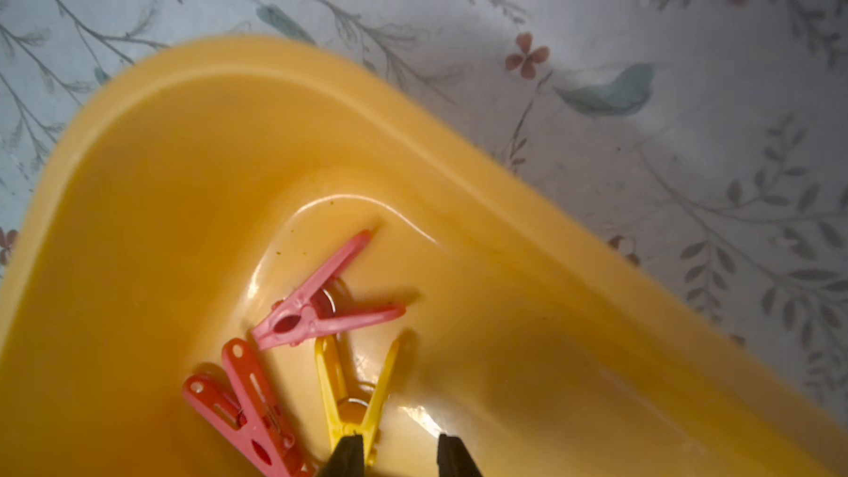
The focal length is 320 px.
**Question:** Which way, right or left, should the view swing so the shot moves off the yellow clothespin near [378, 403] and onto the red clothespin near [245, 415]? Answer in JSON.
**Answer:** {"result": "left"}

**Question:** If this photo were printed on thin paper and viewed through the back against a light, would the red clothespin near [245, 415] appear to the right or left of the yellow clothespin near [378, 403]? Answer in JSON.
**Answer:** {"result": "right"}

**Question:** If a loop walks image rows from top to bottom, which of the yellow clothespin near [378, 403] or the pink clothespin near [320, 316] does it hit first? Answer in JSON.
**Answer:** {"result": "the pink clothespin"}

